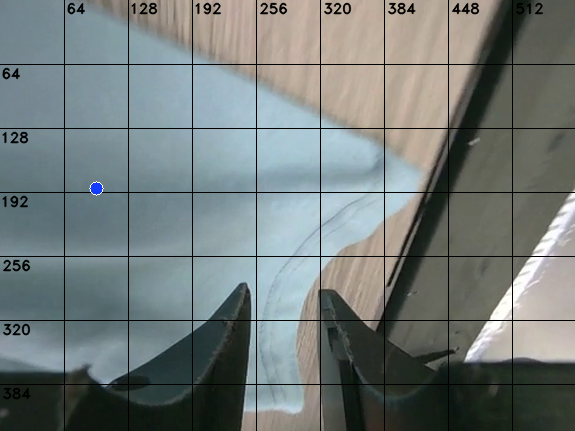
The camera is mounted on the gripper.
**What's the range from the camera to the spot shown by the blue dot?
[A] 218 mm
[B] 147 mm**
B

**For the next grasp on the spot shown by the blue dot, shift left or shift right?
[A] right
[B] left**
B

